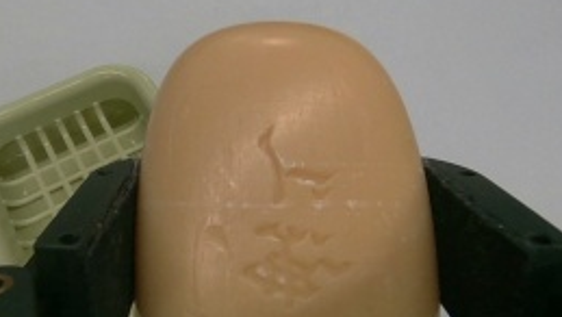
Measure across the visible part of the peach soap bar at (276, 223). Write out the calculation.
Actual size ≈ 5.2 cm
Edge pixels: (139, 223), (430, 223)
Size in the image = 430 - 139 = 291 px
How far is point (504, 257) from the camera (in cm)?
7.0
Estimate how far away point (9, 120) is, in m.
0.191
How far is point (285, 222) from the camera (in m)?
0.077
